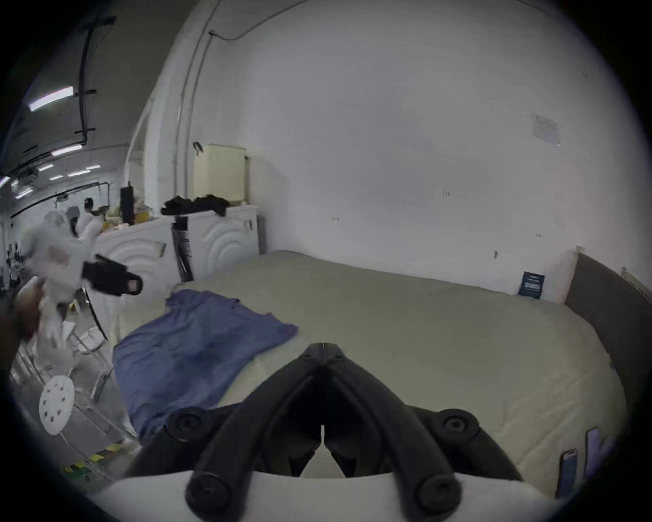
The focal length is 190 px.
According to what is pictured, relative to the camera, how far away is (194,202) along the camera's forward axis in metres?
0.994

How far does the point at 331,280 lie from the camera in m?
0.901

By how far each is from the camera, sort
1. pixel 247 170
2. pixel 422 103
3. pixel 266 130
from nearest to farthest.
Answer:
pixel 422 103
pixel 266 130
pixel 247 170

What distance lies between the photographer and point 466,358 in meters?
0.392

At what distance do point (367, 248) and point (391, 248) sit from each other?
5.65 inches

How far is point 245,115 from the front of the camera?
4.300 ft

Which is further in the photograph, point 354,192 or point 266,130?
point 266,130

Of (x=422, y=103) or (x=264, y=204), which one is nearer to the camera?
(x=422, y=103)

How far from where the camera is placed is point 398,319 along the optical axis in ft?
1.951

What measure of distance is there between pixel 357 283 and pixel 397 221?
1.398ft

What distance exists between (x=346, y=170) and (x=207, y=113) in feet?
5.517

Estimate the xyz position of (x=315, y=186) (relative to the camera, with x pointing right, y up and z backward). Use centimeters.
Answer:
(-6.8, 48.9, -119.4)

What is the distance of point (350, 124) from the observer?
3.175ft

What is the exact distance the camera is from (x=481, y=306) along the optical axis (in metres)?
0.632

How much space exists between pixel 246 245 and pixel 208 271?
343 mm

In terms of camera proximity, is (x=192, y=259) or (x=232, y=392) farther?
(x=192, y=259)

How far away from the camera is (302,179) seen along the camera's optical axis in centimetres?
122.8

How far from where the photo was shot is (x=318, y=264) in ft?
3.644

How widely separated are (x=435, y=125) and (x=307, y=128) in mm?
810

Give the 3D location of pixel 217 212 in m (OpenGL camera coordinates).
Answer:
(-0.655, 0.295, -1.028)

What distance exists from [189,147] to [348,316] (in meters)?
2.040

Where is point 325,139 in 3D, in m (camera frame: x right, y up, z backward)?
(-0.006, 0.773, -1.072)

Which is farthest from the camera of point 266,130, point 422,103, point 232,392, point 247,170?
point 247,170
